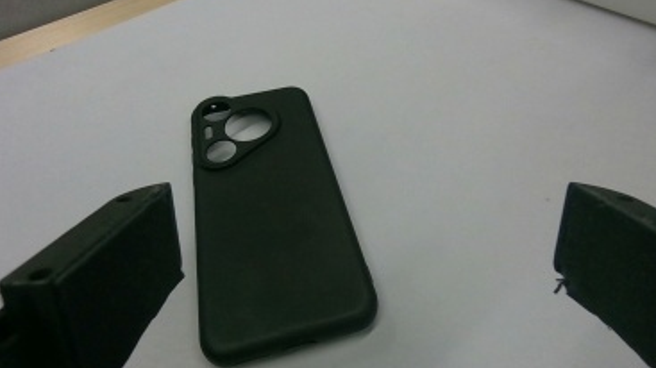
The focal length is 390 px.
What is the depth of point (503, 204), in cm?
20.9
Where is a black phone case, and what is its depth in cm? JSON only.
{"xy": [286, 293], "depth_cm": 16.8}
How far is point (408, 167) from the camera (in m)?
0.226
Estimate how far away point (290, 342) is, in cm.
15.8
